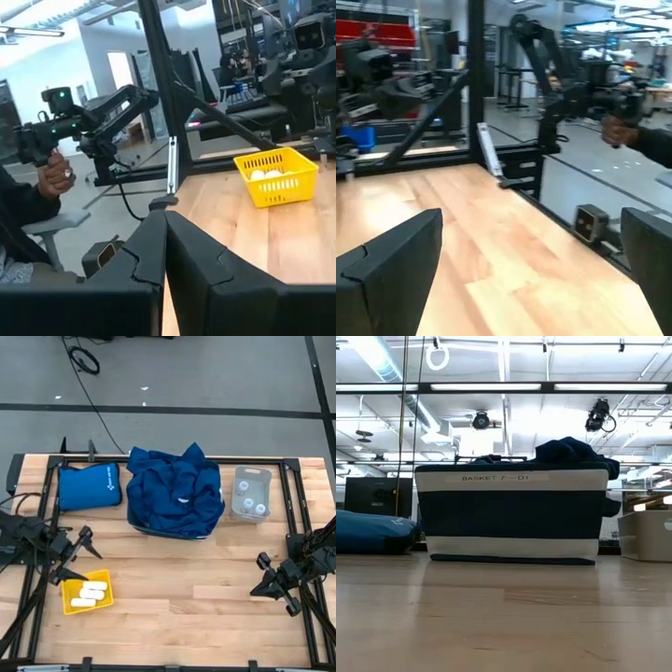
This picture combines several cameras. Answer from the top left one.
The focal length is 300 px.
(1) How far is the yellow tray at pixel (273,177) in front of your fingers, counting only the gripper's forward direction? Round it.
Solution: roughly 36 centimetres
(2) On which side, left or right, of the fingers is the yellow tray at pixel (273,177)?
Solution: right
